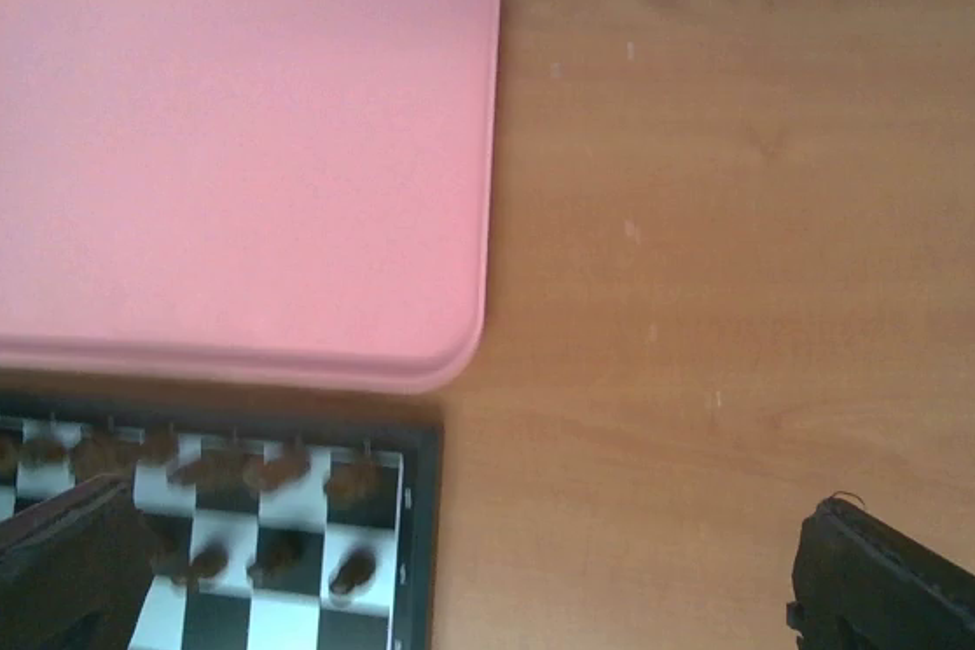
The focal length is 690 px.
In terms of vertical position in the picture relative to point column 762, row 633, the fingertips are further up.
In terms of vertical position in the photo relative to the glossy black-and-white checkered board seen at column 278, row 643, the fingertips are further up.
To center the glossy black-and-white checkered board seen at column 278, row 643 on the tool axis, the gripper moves 86 mm to the left and 198 mm down.
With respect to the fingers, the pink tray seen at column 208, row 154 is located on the left.
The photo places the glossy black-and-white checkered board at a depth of 297 mm.
